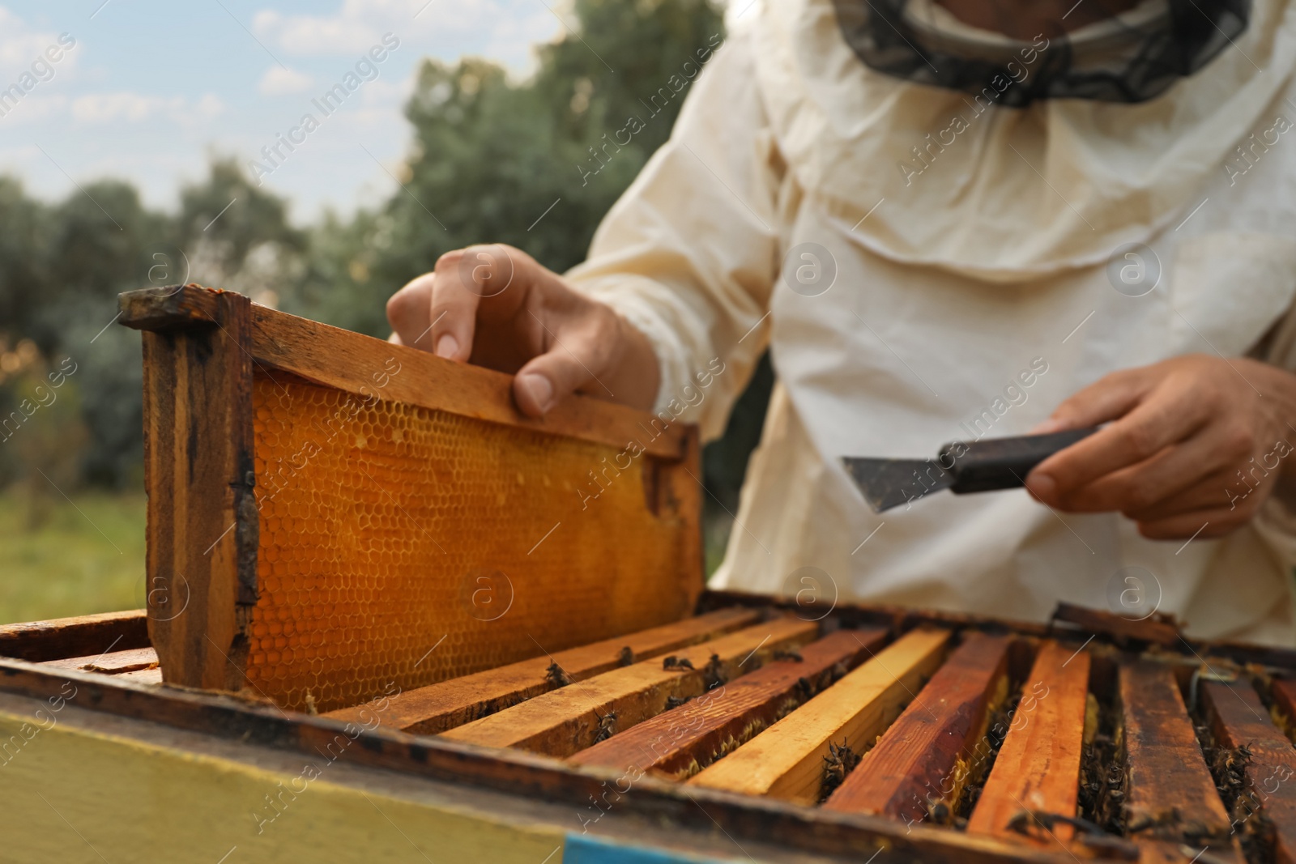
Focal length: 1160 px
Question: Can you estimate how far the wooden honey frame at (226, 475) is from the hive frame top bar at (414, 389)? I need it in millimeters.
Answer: roughly 157 mm

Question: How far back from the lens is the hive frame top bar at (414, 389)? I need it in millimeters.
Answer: roughly 797 mm

